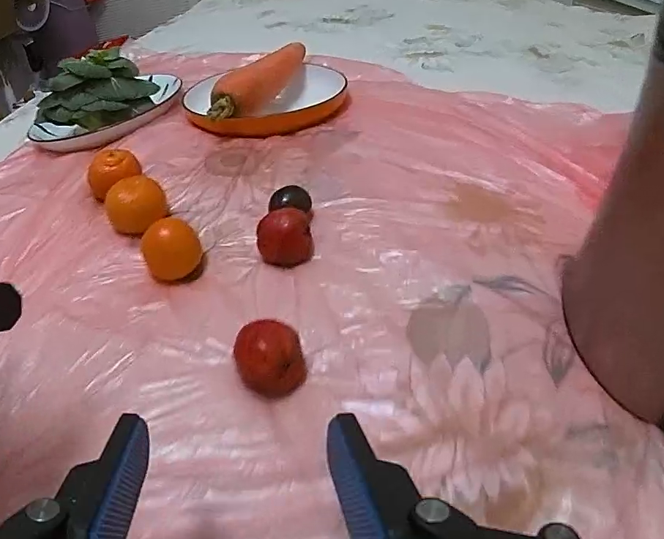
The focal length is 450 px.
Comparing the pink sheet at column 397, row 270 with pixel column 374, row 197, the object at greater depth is pixel column 374, row 197.
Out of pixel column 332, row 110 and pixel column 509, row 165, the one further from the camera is pixel column 332, row 110.
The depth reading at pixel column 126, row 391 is 193 millimeters.
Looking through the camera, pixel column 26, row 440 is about 169 millimeters away.
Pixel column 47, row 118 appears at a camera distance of 395 millimeters.
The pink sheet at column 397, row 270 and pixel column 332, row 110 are 221 millimeters apart.
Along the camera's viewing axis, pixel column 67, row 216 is 304 millimeters out.
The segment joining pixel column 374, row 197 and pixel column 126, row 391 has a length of 203 millimeters.
